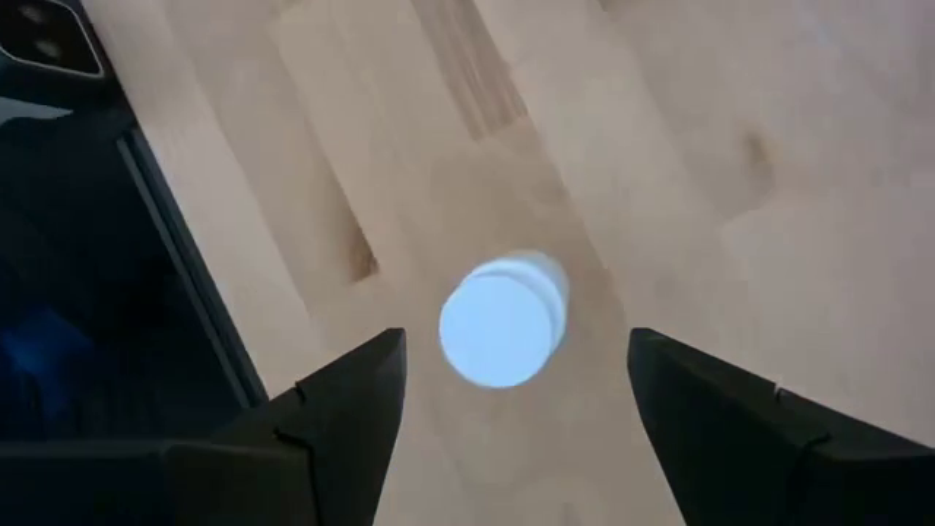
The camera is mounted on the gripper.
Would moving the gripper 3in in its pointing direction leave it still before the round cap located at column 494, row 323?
No
